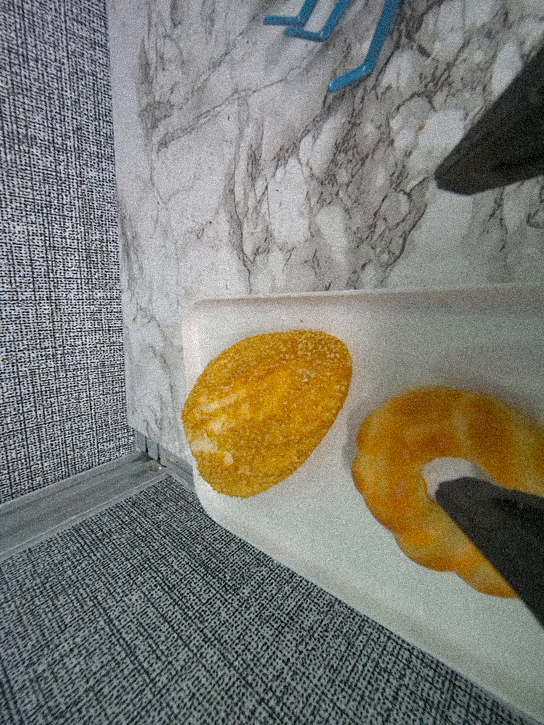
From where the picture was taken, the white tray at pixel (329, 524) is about 9.2 inches away.
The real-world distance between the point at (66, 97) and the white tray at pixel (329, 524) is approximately 19.0 inches.
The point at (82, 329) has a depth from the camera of 15.1 inches.
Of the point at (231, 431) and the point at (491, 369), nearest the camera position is the point at (491, 369).
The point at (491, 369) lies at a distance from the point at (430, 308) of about 1.7 inches.
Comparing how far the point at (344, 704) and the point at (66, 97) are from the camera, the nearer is the point at (344, 704).
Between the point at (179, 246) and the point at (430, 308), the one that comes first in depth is the point at (430, 308).
